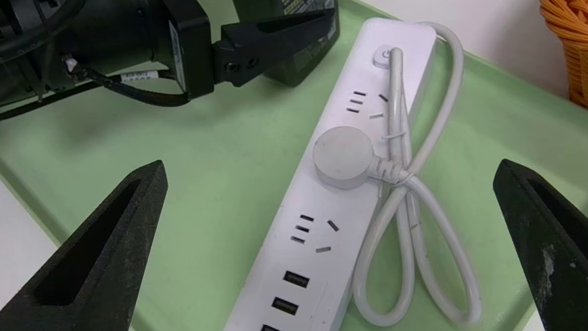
- viewer distance to the spot at pixel (527, 273): 0.099 meters
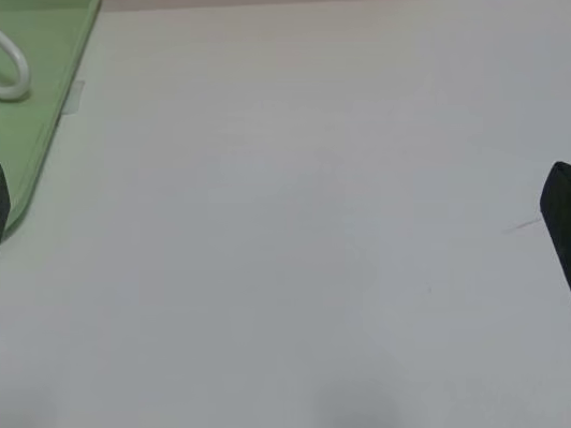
- viewer distance to the spot at pixel (252, 150): 0.316 meters
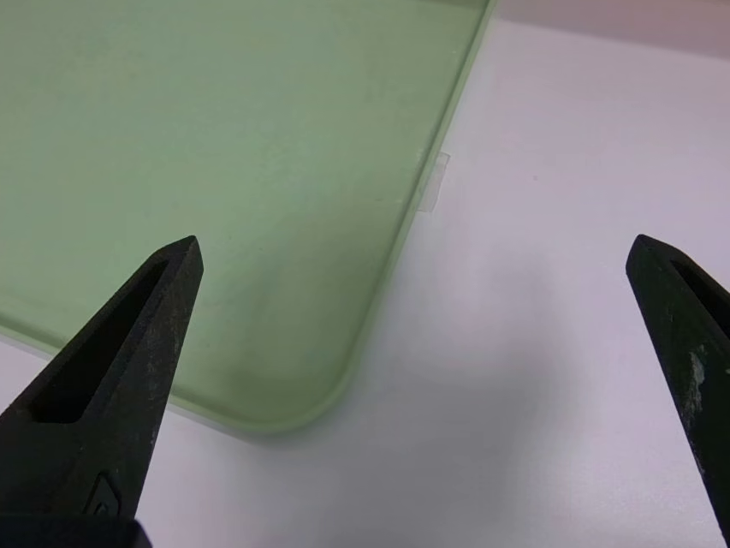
- viewer distance to the spot at pixel (609, 289): 0.214 meters
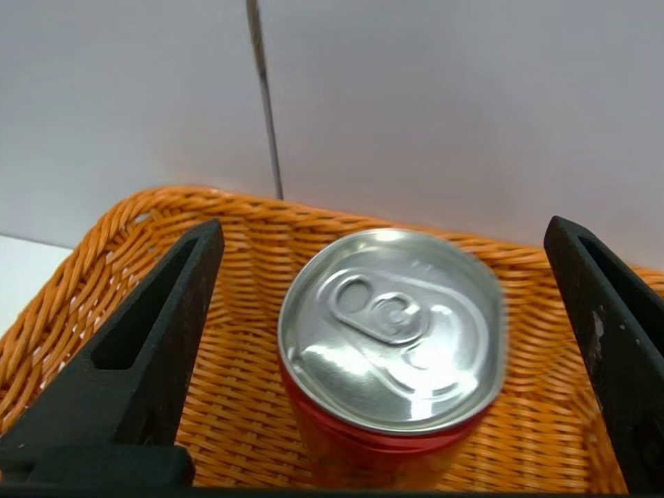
- viewer distance to the spot at pixel (417, 181): 0.214 meters
